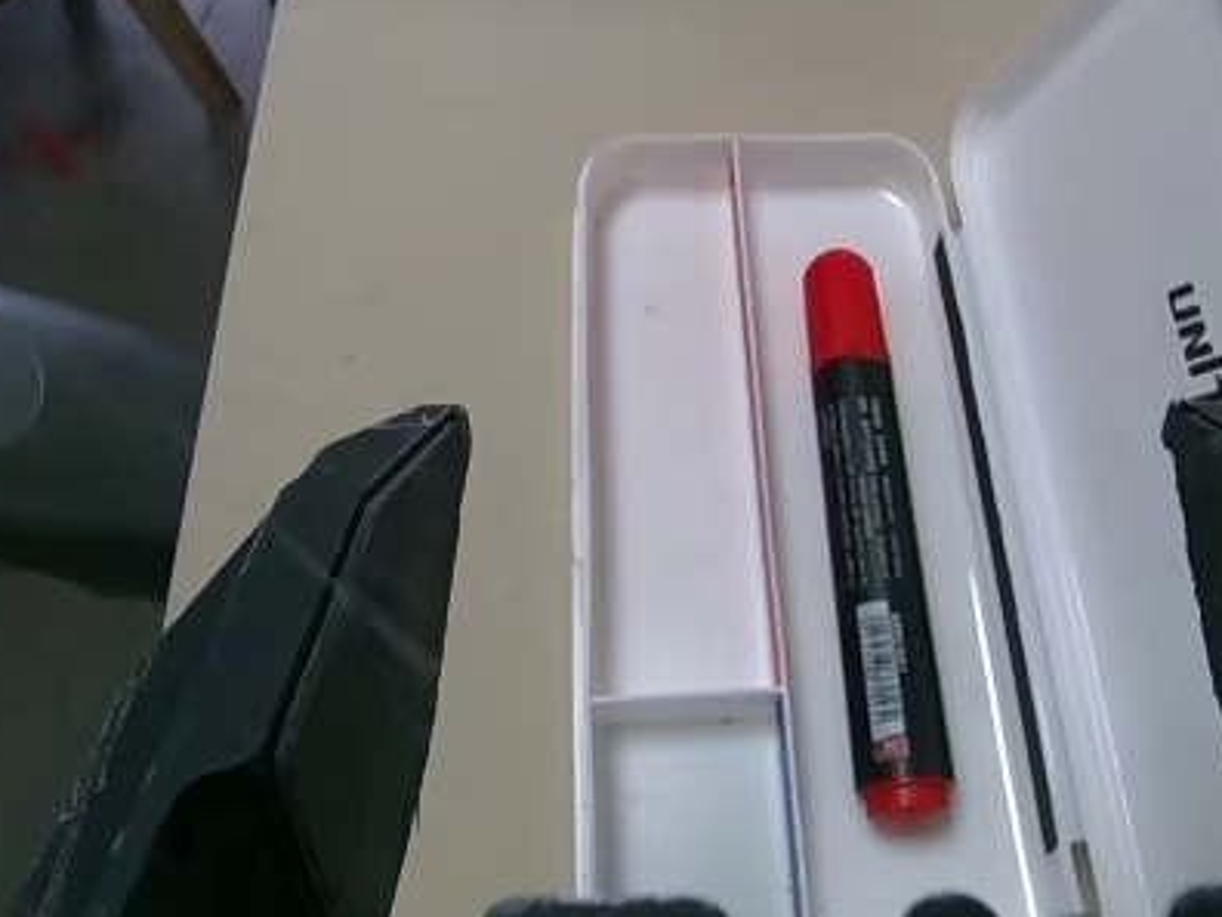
What would the marker at (x=905, y=779) measure tip to tip? Reply in plain English.
Answer: close to 4.9 inches
How much is the width of the marker at (x=905, y=779)? Reply in plain English.
Answer: That'd be about 0.6 inches.
What's the length of the vector from the marker at (x=905, y=779) to the case at (x=1171, y=226)? Reply in plain English.
Answer: My estimate is 4.5 inches.
